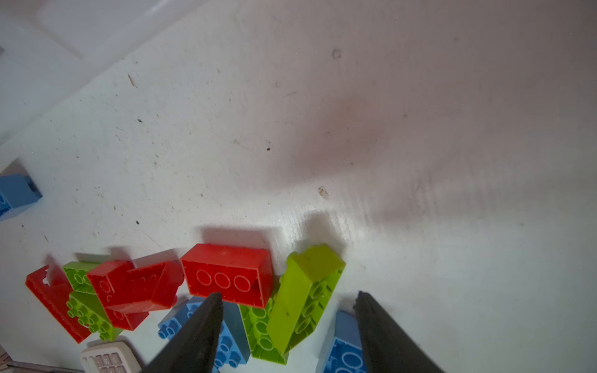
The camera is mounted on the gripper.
### To list the red lego at (x=233, y=271) ahead of the blue lego at (x=340, y=358) when naming things across the image from one edge to the other, which edge, left or right, do you begin at?
Left

### Sweeping a sheet leftward across the whole view, which ends up covered last: the blue lego at (x=340, y=358) or the red lego at (x=233, y=271)?
The red lego

